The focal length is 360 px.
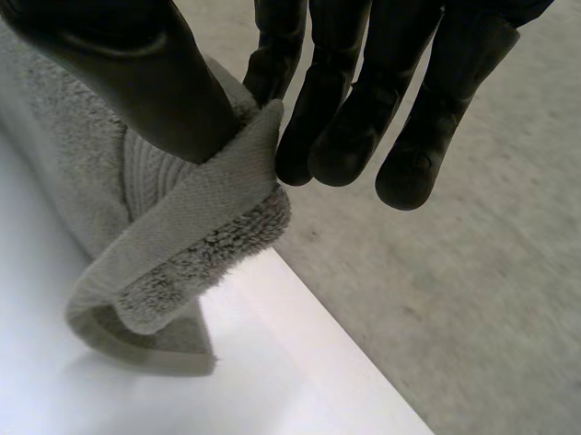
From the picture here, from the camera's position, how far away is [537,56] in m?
0.484

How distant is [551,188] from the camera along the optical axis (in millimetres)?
486

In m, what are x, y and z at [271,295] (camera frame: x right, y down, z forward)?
(-0.030, 0.123, 0.571)

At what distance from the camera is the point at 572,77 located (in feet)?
1.542

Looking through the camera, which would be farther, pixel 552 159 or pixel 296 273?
pixel 296 273

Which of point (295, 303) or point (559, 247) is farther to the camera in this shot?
point (295, 303)

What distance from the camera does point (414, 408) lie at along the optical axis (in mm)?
576

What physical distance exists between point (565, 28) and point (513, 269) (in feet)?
1.073

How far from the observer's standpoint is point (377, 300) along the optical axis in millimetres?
595

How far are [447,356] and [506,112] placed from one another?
368 mm

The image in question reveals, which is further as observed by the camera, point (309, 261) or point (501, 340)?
point (309, 261)

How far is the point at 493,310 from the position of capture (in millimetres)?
522

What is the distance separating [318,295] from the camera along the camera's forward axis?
0.639 meters

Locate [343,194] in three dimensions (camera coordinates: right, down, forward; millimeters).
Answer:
(90, -39, 612)

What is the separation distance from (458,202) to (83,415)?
1.721 feet

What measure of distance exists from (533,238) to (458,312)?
147 millimetres

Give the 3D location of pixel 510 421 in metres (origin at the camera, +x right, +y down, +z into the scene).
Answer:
(0.315, 0.292, 0.519)

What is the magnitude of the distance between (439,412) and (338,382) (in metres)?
0.178

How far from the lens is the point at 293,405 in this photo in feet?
1.478

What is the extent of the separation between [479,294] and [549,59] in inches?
13.23

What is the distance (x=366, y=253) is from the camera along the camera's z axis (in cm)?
60.1
